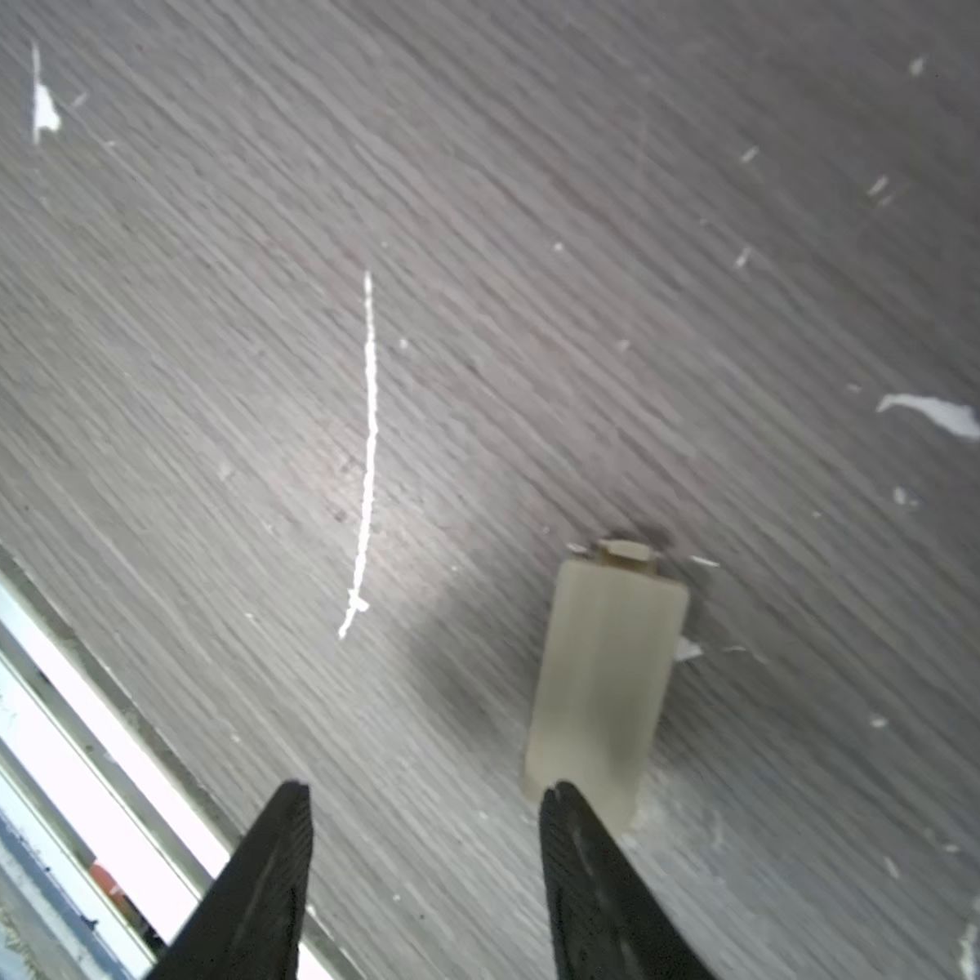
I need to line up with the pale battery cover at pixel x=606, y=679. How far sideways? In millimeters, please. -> The horizontal offset in the image from the tool tip to the pale battery cover at pixel x=606, y=679 is 39 millimeters right.
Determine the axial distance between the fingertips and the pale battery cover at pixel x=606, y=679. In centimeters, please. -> Counting only the direction the gripper points, the pale battery cover at pixel x=606, y=679 is ahead of the jaw tips by 2.4 centimeters.
